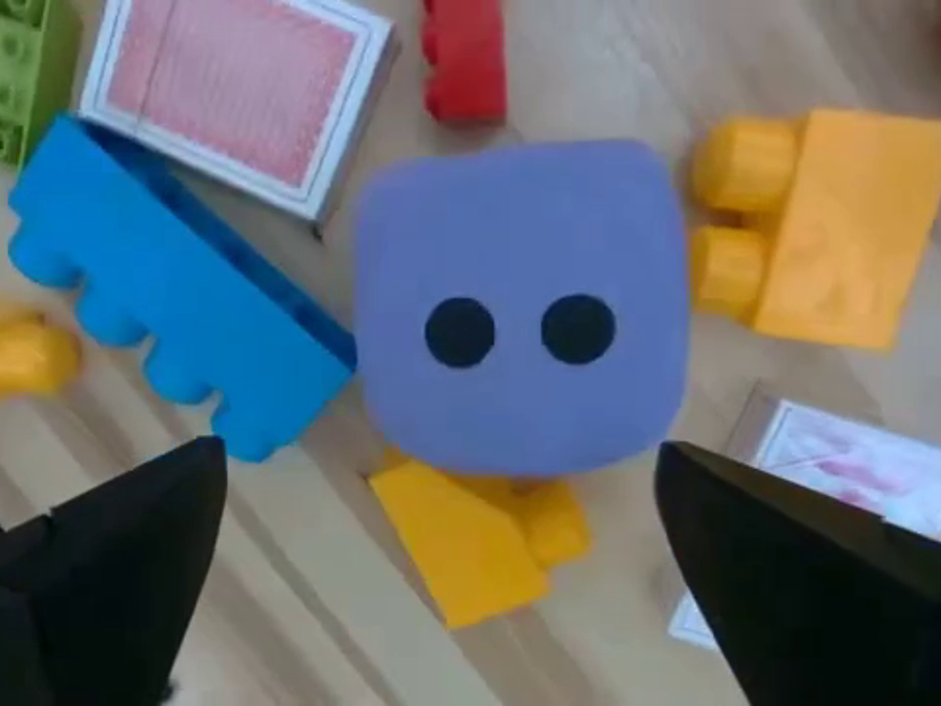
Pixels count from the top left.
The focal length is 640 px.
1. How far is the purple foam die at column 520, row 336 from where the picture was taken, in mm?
Approximately 151 mm.
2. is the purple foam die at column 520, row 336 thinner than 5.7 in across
Yes.
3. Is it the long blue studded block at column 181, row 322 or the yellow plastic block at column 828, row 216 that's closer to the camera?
The yellow plastic block.
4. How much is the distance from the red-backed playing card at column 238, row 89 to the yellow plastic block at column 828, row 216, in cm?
Approximately 18.1 cm.
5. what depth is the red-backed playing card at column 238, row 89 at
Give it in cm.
Approximately 20.8 cm.
